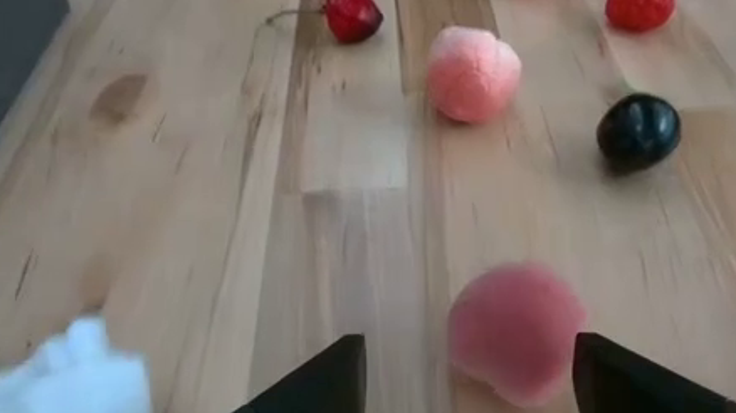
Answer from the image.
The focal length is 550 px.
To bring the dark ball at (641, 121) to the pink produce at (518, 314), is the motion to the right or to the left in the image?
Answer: left
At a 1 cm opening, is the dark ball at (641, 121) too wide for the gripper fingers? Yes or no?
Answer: yes
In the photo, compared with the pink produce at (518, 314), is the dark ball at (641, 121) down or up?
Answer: up
